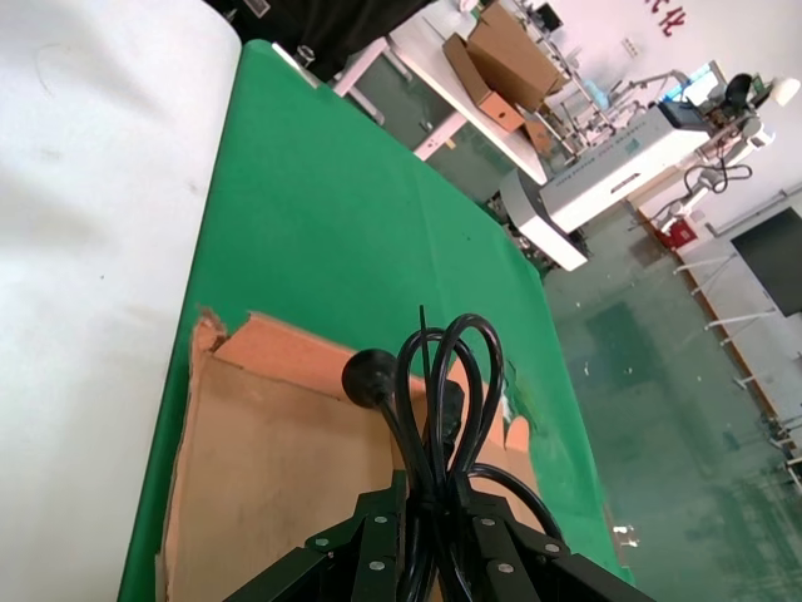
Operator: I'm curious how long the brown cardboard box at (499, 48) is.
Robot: 237 mm
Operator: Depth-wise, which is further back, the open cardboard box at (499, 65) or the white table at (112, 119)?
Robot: the open cardboard box
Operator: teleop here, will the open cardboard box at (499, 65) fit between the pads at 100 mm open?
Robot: no
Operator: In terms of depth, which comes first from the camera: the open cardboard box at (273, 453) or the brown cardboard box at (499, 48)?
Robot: the open cardboard box
